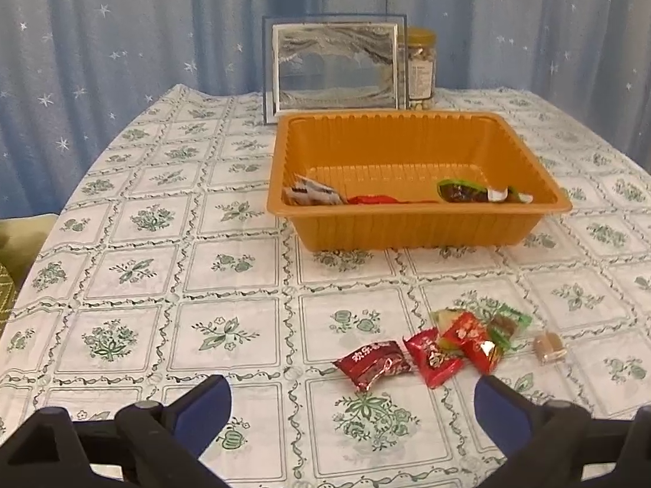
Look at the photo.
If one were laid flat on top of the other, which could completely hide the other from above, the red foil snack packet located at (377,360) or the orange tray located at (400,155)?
the orange tray

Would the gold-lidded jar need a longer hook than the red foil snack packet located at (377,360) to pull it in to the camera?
yes

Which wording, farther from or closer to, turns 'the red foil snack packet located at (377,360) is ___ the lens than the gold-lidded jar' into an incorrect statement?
farther from

